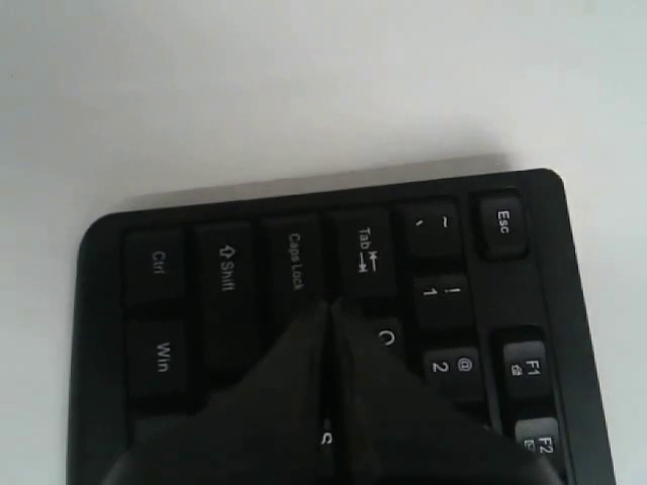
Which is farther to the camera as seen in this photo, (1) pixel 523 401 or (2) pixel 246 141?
(2) pixel 246 141

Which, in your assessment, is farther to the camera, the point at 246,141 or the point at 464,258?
the point at 246,141

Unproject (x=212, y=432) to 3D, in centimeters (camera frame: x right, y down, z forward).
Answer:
(-1.4, 2.6, 6.2)

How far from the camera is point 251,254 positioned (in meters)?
0.135

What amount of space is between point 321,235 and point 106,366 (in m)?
0.067

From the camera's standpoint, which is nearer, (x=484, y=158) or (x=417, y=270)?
(x=417, y=270)

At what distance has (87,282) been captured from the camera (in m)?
0.139

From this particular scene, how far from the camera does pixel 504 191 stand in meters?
0.139

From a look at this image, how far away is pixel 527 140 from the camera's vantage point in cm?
15.9

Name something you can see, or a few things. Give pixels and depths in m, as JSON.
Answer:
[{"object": "Tab key", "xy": [364, 254], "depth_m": 0.135}]

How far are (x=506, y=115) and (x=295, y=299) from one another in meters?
0.090

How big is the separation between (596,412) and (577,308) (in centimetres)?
2.7

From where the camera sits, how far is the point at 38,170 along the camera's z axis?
15.6 centimetres

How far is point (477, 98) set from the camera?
16.1 centimetres

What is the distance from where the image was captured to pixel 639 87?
6.37 inches

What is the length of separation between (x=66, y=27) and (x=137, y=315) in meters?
0.098

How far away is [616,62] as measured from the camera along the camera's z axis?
6.42 inches

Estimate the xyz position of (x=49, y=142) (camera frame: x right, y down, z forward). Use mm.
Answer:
(-85, -25, 157)
